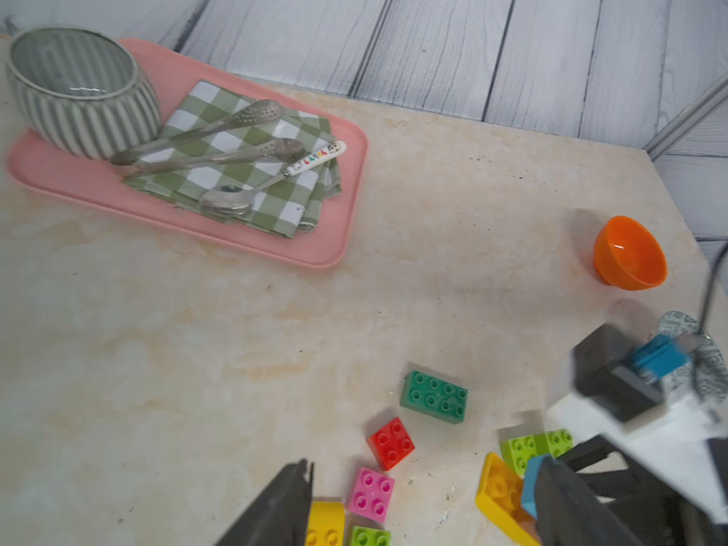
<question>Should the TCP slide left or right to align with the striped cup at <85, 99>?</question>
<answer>left</answer>
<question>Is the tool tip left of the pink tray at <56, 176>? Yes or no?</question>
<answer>no</answer>
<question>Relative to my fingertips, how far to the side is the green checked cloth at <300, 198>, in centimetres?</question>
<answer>left 12.4 cm</answer>
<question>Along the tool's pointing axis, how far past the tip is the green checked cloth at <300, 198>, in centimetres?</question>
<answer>31.9 cm</answer>
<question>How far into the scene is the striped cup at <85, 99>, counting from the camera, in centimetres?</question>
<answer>28.8 cm</answer>
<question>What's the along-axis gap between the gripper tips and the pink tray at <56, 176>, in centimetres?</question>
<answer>26.1 cm</answer>
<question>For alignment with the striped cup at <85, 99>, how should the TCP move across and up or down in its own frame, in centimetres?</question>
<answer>left 26.6 cm; up 7.4 cm</answer>
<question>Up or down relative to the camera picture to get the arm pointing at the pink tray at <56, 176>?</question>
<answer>up</answer>
